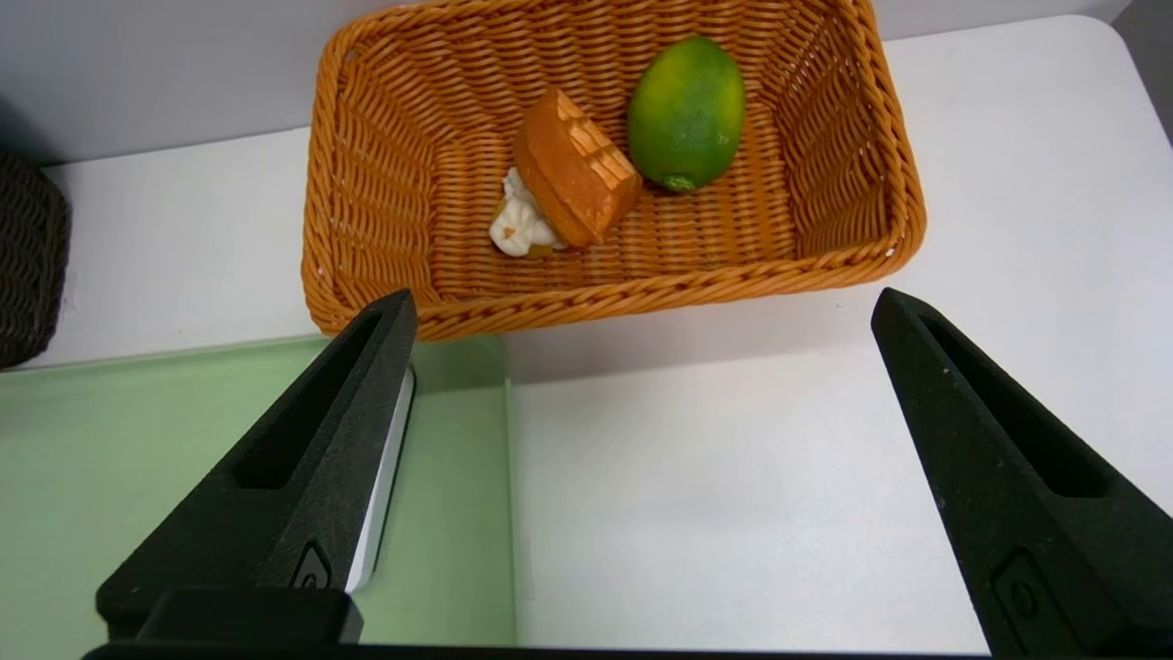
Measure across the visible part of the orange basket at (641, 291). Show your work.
Real size ≈ 29.5 cm
Opposite edges: (307, 185), (902, 118)
Size in pixels = √((902 - 307)² + (185 - 118)²) = 599 px
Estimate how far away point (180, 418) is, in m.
0.369
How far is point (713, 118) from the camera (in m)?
0.310
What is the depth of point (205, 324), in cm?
39.0
